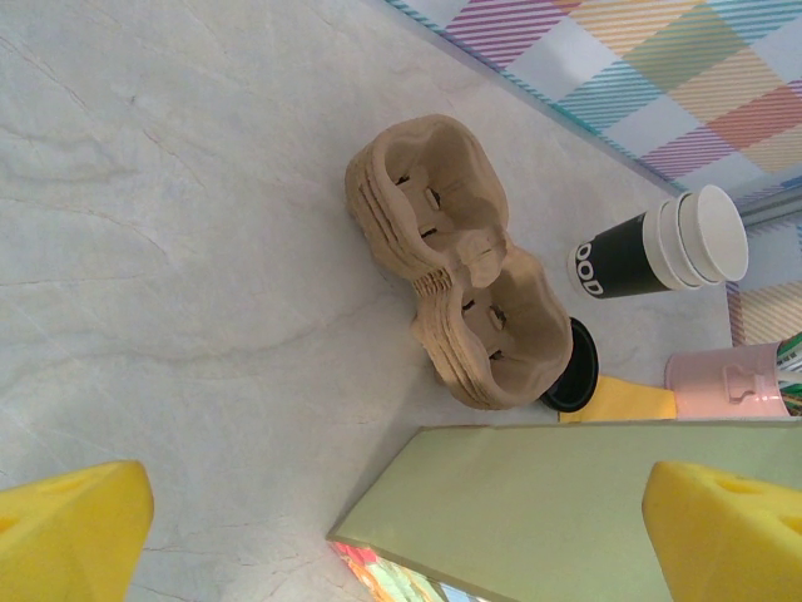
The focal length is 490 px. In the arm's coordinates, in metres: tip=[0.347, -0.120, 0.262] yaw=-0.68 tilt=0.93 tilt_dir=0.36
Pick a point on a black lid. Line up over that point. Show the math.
Black lid: at (572, 391)
Spot straight below the gripper: (160, 468)
Error right in the image: about 0.347 m
Error up in the image: about 0.064 m
Image right, in the arm's axes = (cos(yaw), sin(yaw)) = (cos(-0.68), sin(-0.68)) = (0.778, -0.629)
Image up, in the arm's axes = (-sin(yaw), cos(yaw)) = (0.629, 0.778)
Move = error right * image right + error up * image up = 0.347 * (0.778, -0.629) + 0.064 * (0.629, 0.778) = (0.310, -0.168) m
Target = tip + move = (0.347, -0.120) + (0.310, -0.168) = (0.657, -0.288) m
Distance to move = sqrt(0.310^2 + (-0.168)^2) = 0.353 m
Lined up to begin with (within 0.02 m)? 0.353 >= 0.02, so no
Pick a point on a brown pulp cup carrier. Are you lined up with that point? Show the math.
Brown pulp cup carrier: at (427, 200)
Spot straight below the gripper: (160, 468)
Error right in the image: about 0.160 m
Error up in the image: about 0.198 m
Image right, in the arm's axes = (cos(yaw), sin(yaw)) = (cos(-0.68), sin(-0.68)) = (0.778, -0.629)
Image up, in the arm's axes = (-sin(yaw), cos(yaw)) = (0.629, 0.778)
Move = error right * image right + error up * image up = 0.160 * (0.778, -0.629) + 0.198 * (0.629, 0.778) = (0.249, 0.053) m
Target = tip + move = (0.347, -0.120) + (0.249, 0.053) = (0.596, -0.067) m
Distance to move = sqrt(0.249^2 + 0.053^2) = 0.255 m
Lined up (within 0.02 m)? 0.255 >= 0.02, so no
